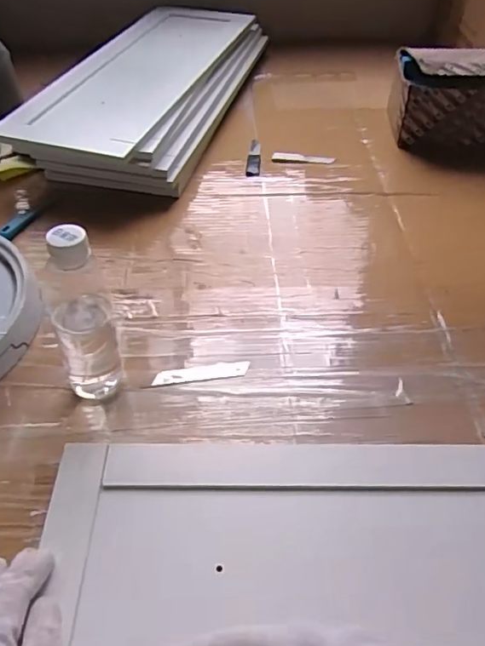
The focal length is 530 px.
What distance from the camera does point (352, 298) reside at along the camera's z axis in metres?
0.641

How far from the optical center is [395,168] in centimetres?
93.3

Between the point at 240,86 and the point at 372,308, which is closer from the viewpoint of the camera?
the point at 372,308

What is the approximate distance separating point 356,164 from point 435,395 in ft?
1.530

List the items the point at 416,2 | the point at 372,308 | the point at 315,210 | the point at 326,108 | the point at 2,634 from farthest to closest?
the point at 416,2 → the point at 326,108 → the point at 315,210 → the point at 372,308 → the point at 2,634

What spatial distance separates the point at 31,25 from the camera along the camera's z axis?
1.518 meters

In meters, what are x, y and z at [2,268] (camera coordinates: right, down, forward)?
(-0.292, -0.066, 0.635)

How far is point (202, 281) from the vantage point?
66.4 cm

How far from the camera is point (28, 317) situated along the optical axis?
58.5cm

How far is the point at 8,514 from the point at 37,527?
0.104 ft

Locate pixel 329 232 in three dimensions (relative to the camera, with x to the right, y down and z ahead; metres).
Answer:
(0.123, -0.128, 0.741)

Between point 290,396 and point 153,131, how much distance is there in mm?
451

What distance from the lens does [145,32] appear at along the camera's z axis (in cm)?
105.2

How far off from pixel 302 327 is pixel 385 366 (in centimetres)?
10.4

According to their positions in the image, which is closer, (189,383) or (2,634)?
(2,634)

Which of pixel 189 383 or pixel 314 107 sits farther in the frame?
pixel 314 107

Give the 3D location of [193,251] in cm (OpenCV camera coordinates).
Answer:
(-6.7, -9.7, 70.9)

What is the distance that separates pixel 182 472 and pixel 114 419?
0.091 m

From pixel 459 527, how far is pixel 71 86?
85.9 cm

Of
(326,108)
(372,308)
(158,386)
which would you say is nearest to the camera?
(158,386)

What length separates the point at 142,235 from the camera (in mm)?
732

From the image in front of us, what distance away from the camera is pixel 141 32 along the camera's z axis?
106.1 cm

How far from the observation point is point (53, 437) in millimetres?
506
